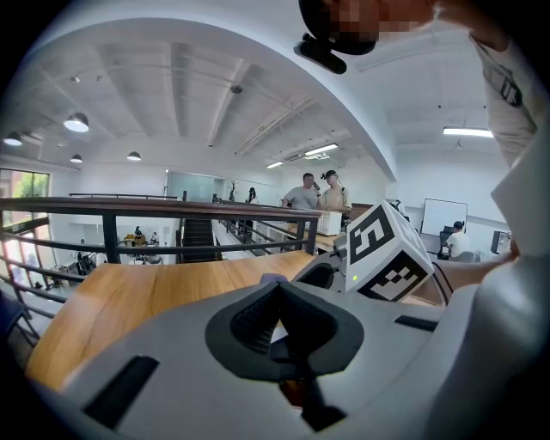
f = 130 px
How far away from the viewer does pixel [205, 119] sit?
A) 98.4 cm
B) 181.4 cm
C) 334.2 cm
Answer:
C
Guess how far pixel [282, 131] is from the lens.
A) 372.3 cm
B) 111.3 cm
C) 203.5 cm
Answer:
A
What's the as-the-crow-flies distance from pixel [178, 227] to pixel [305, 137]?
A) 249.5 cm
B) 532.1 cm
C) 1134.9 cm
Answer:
B
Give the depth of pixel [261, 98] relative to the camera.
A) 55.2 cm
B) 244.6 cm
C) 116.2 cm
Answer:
B
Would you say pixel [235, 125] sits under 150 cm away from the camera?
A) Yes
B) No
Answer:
B
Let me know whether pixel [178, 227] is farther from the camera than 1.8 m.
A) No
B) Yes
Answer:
B
